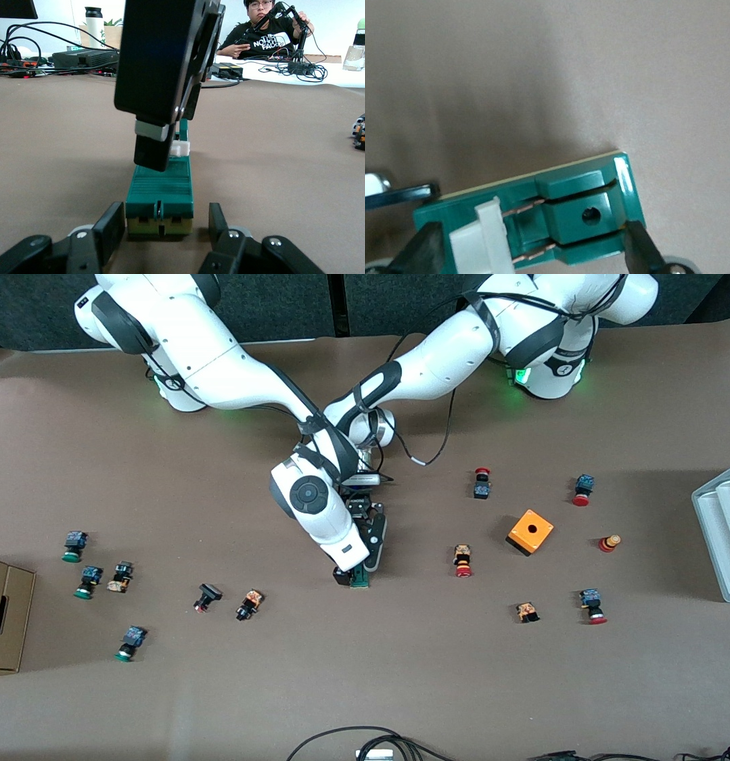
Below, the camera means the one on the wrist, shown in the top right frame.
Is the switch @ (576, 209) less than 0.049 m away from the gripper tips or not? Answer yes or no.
yes
